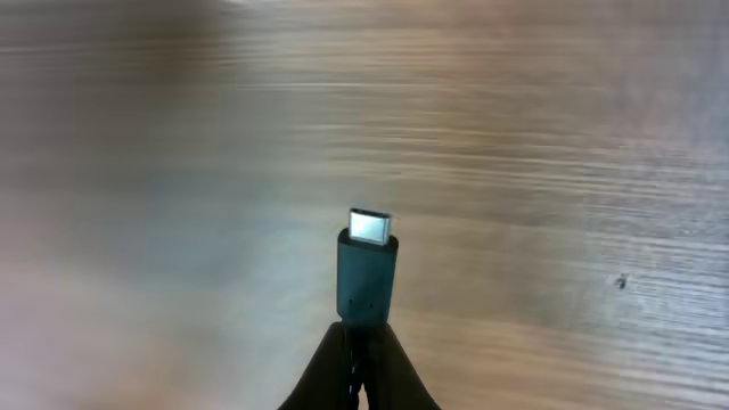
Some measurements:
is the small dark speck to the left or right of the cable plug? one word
right

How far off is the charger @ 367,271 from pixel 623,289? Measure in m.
Approx. 0.108 metres

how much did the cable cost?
can't tell from the photo

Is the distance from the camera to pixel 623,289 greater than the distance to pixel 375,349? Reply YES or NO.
YES

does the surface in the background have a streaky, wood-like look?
yes, it does

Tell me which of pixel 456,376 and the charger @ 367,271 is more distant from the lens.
Pixel 456,376

